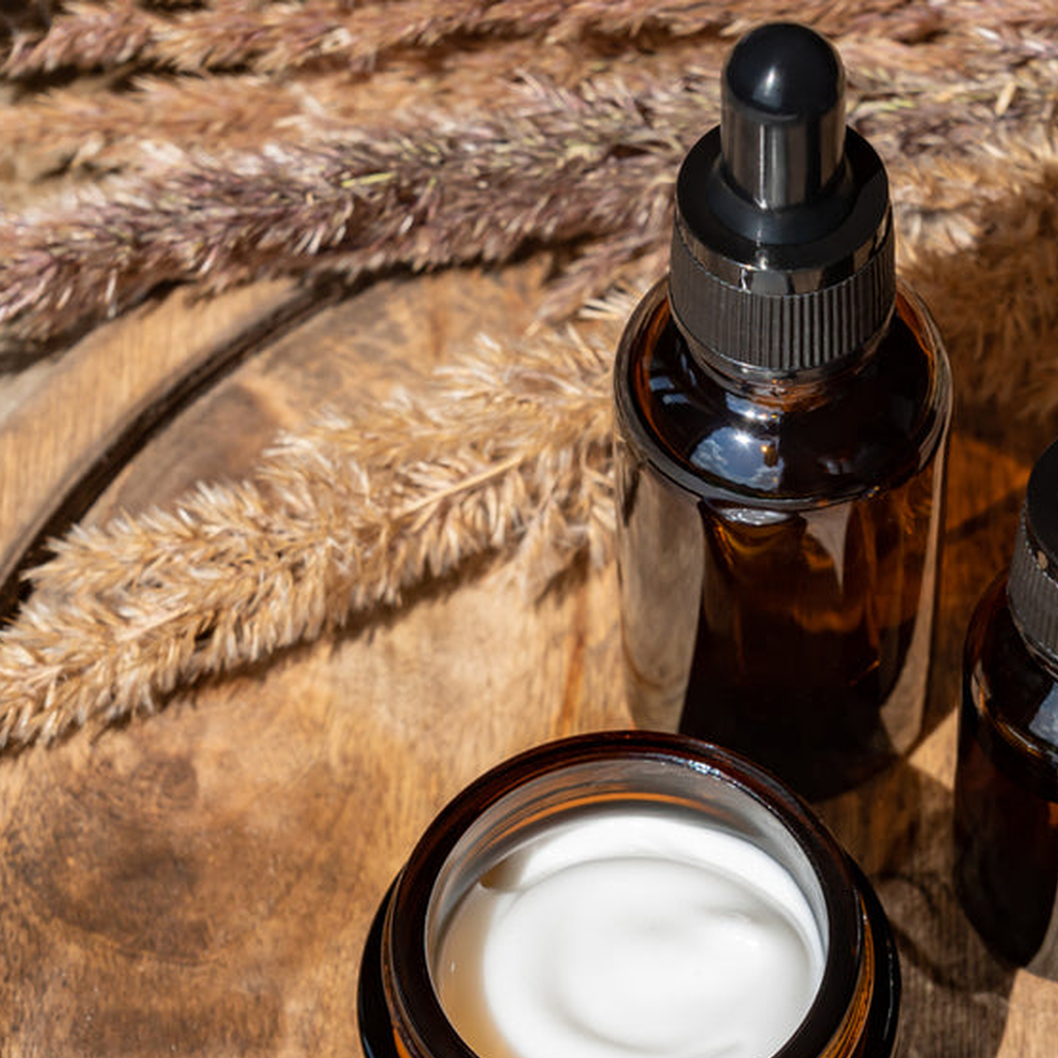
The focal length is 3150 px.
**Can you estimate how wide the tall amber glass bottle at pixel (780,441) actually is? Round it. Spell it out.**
Four centimetres

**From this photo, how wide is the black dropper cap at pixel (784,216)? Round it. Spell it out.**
Two centimetres

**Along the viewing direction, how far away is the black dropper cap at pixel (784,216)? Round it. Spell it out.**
Thirty-three centimetres

